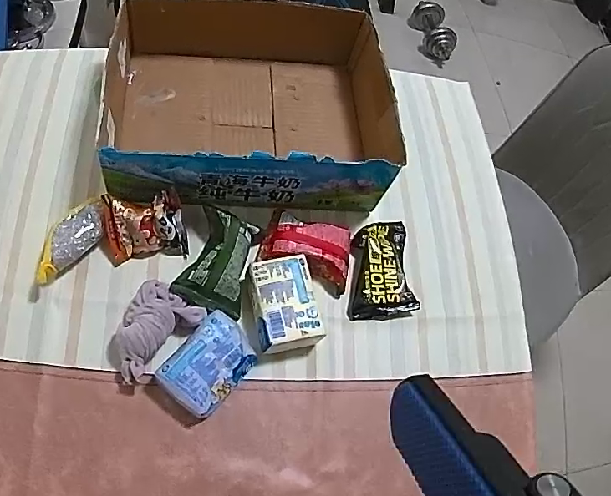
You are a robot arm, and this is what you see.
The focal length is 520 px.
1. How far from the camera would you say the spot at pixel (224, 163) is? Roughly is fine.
Its depth is about 0.49 m.
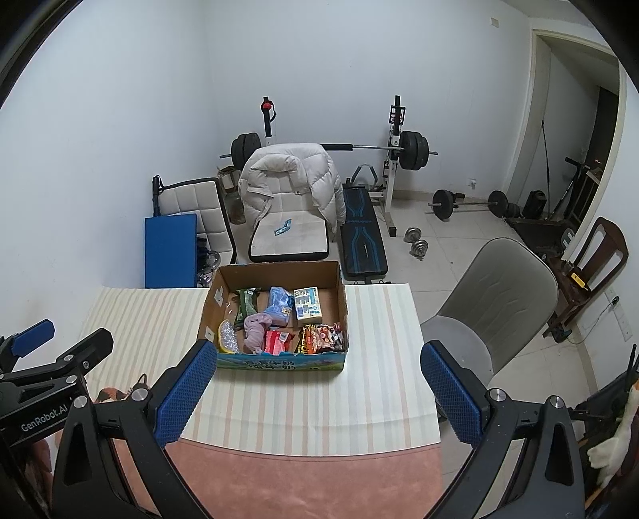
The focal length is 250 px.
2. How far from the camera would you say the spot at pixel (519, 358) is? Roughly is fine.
Its depth is about 1.08 m.
